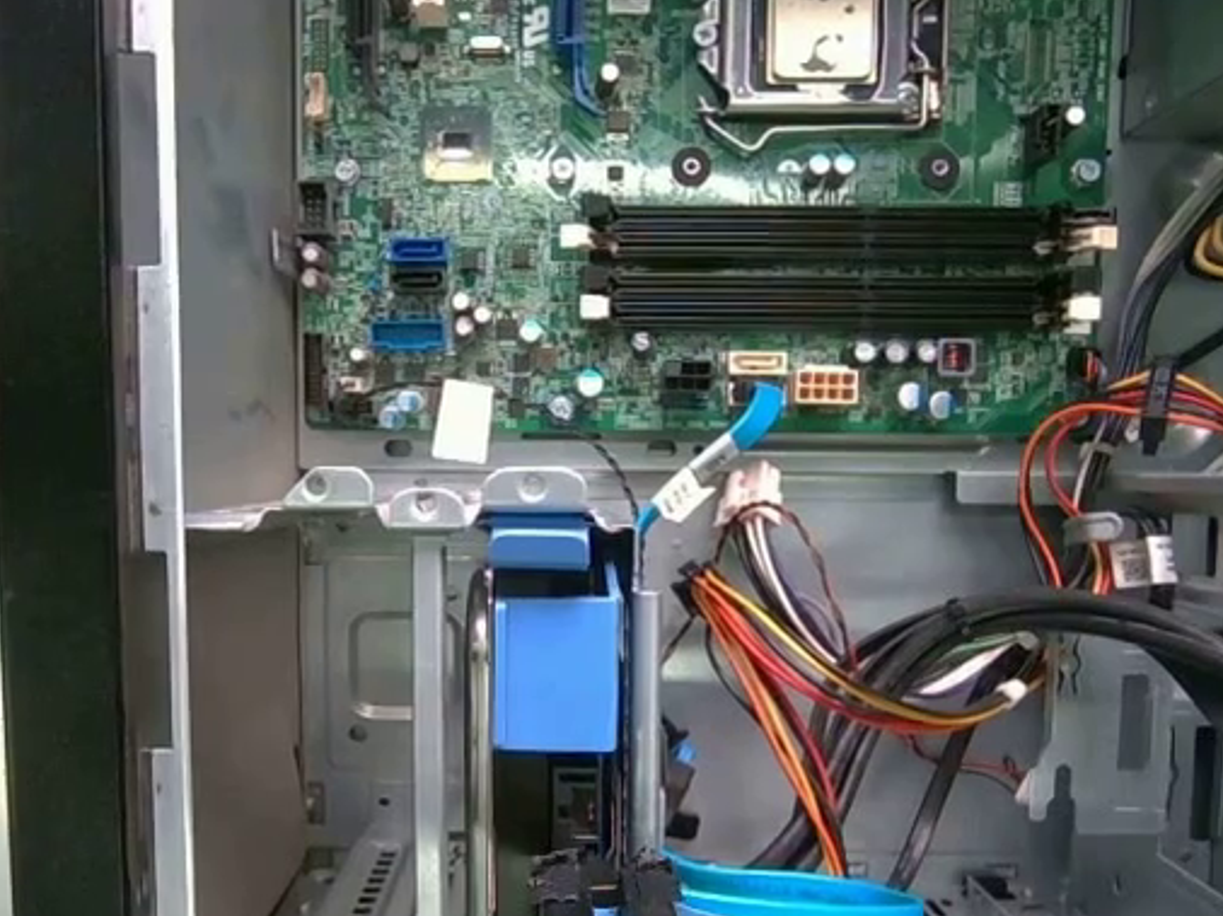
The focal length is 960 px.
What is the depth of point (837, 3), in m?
0.283
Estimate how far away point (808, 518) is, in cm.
31.0
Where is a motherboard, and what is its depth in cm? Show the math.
Pixel: (619, 187)
Edges: (300, 192), (1105, 192)
Size in the image = 1105 − 300 = 805 px
Real size ≈ 24.6 cm
Depth = focal length × real size ÷ size in the image = 960 × 24.6 ÷ 805 = 29.3 cm
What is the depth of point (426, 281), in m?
0.291
